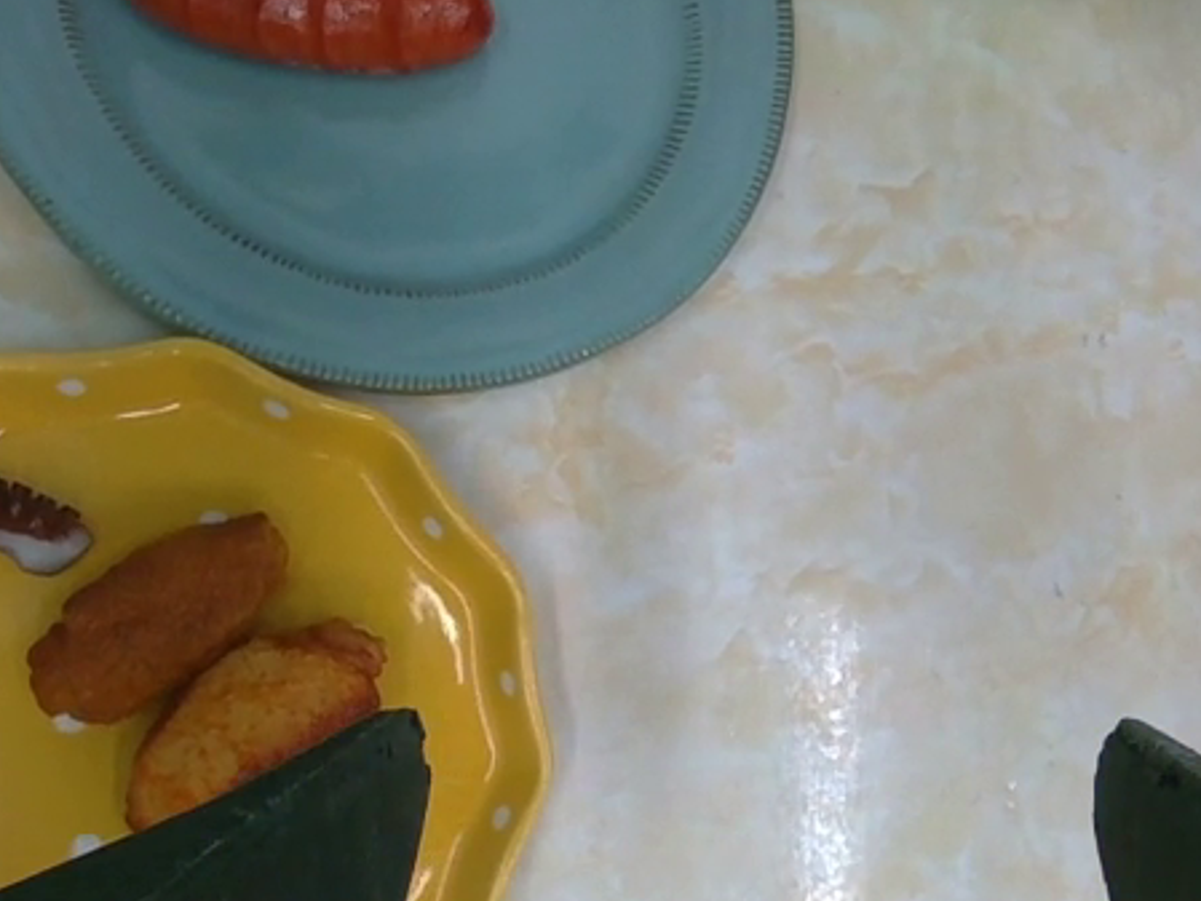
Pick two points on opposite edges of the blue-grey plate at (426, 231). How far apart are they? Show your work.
Physical size ≈ 19.4 cm
Edge pixels: (12, 175), (769, 175)
Size in the image = 769 - 12 = 757 px
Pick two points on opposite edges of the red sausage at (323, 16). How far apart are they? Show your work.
Physical size ≈ 8.3 cm
Edge pixels: (153, 16), (493, 16)
Size in the image = 493 - 153 = 340 px
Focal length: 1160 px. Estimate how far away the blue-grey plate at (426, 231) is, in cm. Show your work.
Depth = focal length · physical size / size in the image = 1160 · 19.4 / 757 = 29.7 cm
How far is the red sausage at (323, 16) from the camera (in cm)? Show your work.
Depth = focal length · physical size / size in the image = 1160 · 8.3 / 340 = 28.3 cm
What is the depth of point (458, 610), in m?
0.316
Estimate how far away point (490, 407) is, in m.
0.331
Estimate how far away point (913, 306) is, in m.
0.374
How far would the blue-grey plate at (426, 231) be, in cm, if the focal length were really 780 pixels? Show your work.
Depth = focal length · physical size / size in the image = 780 · 19.4 / 757 = 20.0 cm
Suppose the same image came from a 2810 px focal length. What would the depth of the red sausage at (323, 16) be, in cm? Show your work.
Depth = focal length · physical size / size in the image = 2810 · 8.3 / 340 = 68.6 cm
